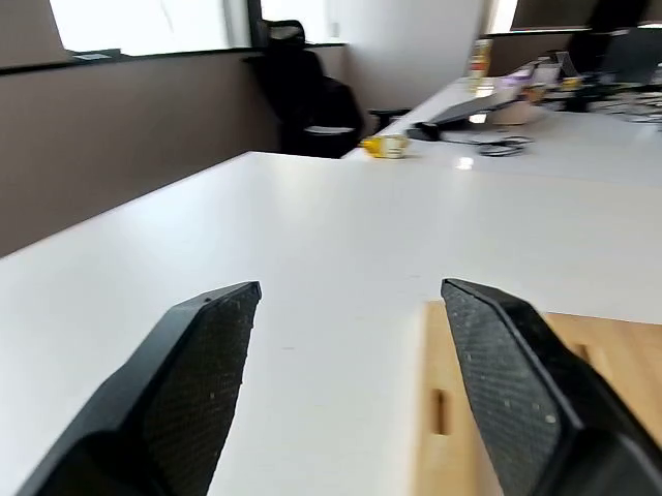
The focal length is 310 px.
need distance the surface at <486, 292> to the surface at <629, 341>
Answer in cm.

Going straight from the surface at <486, 292> to the surface at <629, 341> covers 22.4 centimetres.

Determine the distance from the surface at <180, 434> to the surface at <602, 474>. Answer in cm.

Between the surface at <180, 434> and the surface at <602, 474>, the distance is 7.0 centimetres.

distance from the surface at <521, 340> to the surface at <212, 296>, in cm?

Measured point to point, the surface at <521, 340> and the surface at <212, 296> are 7.1 centimetres apart.

distance camera the surface at <629, 341>
Answer in cm.

Measured from the camera, the surface at <629, 341> is 22.2 centimetres away.

Tell me if the surface at <486, 292> is nearer to the camera than 4 centimetres. (Y/N)

N

Camera distance of the surface at <521, 340>, in cm?

From where the picture was taken, the surface at <521, 340> is about 6.1 centimetres away.

